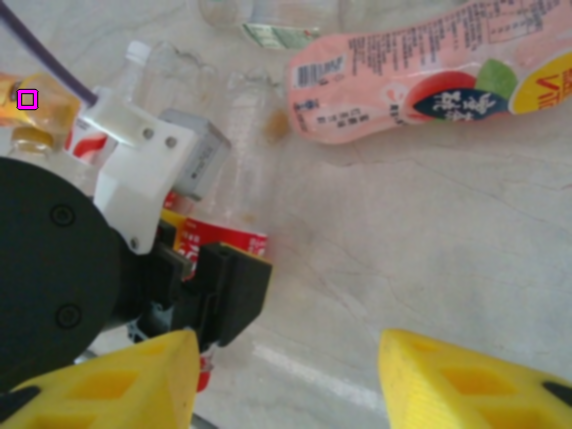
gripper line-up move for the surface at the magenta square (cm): left 26.9 / up 2.1
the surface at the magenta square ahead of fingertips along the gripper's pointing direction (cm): 31.0
